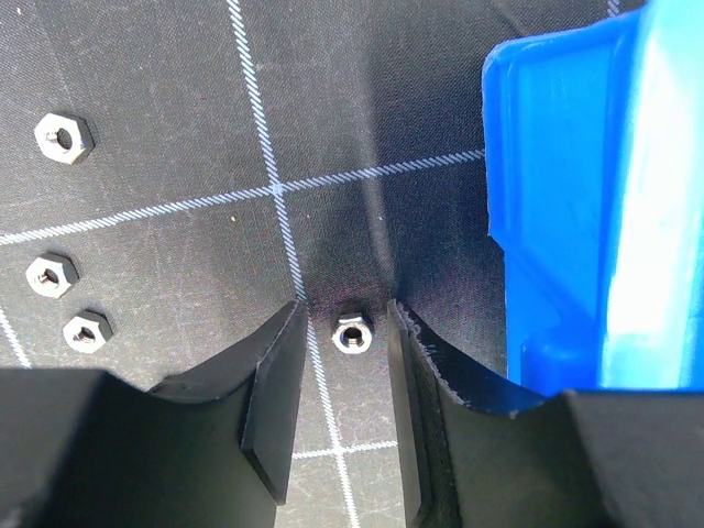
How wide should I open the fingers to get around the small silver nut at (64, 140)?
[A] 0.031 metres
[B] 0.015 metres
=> [B] 0.015 metres
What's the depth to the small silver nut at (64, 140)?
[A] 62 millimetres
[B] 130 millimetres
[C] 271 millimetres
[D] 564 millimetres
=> [B] 130 millimetres
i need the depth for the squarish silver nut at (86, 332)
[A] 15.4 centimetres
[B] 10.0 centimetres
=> [A] 15.4 centimetres
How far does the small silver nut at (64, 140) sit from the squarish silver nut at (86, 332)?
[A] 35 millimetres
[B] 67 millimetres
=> [B] 67 millimetres
